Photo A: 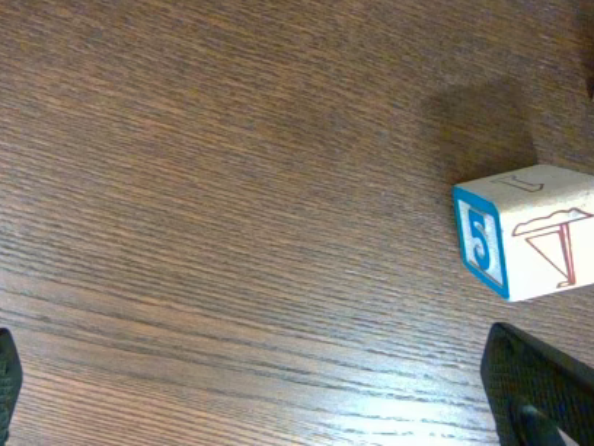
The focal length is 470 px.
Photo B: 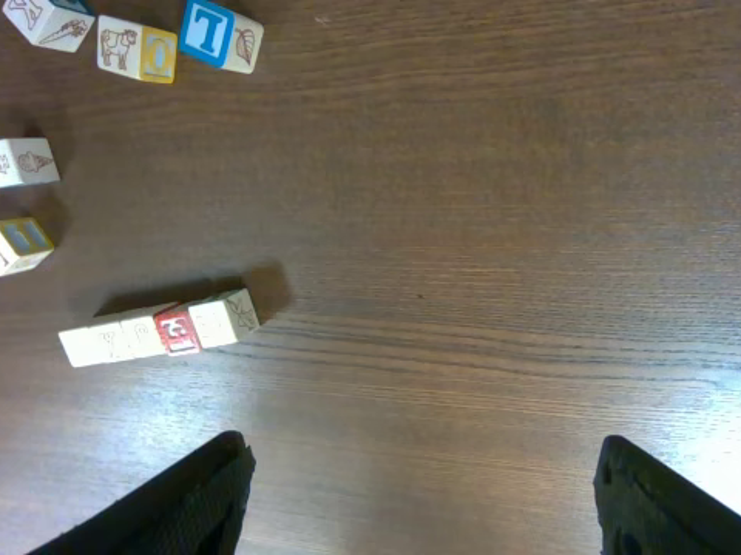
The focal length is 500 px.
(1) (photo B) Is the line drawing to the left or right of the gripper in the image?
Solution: left
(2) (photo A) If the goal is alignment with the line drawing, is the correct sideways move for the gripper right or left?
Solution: right
